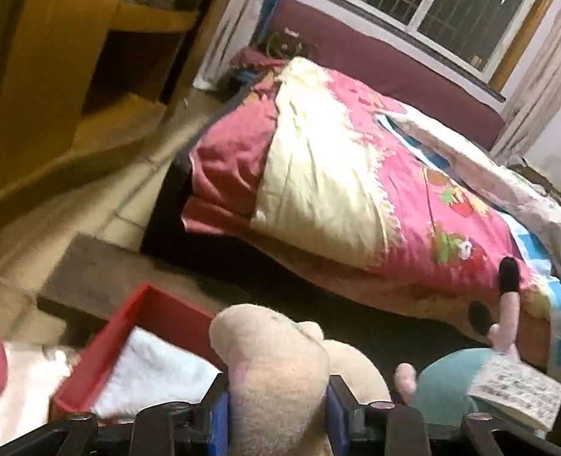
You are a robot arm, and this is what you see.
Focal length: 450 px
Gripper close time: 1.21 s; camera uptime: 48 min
Query: I want the one farther from the camera, the pale cloth at (159, 375) or the surface at (327, 170). Answer in a sentence.
Result: Comparing how far the pale cloth at (159, 375) and the surface at (327, 170) are from the camera, the farther is the surface at (327, 170).
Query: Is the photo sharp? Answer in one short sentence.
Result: No, the photo looks soft and somewhat blurry.
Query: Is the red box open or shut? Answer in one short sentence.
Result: The red box is open.
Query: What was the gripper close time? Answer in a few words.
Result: 1.21 s
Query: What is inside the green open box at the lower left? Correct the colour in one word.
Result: Red
